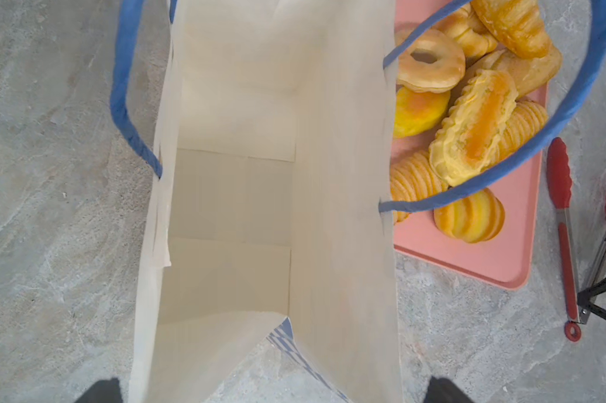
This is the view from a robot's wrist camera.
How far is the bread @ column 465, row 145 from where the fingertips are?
0.429 metres.

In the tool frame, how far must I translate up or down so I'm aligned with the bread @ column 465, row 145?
0.102 metres down.

